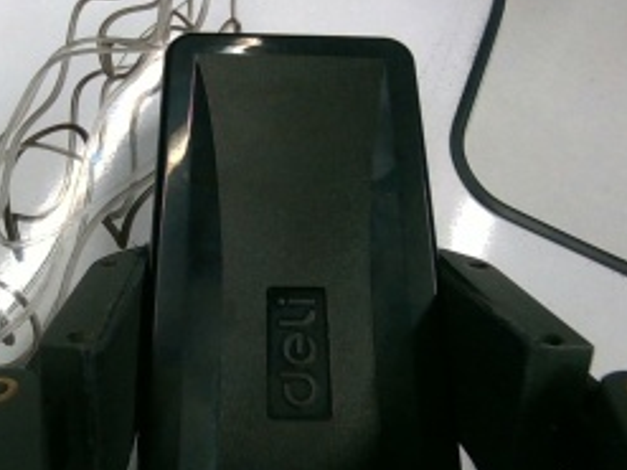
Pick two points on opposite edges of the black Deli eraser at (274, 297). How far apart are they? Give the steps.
Actual size ≈ 4.0 cm
Opposite edges: (156, 297), (432, 297)
Apparent size = 432 - 156 = 276 px
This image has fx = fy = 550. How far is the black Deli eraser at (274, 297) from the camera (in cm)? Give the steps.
Depth = focal length · actual size / apparent size = 550 · 4.0 / 276 = 8.0 cm
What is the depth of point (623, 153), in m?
0.148
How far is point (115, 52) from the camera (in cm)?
13.8
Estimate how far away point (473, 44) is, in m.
0.153
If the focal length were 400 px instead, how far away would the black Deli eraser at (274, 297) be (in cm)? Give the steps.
Depth = focal length · actual size / apparent size = 400 · 4.0 / 276 = 5.8 cm
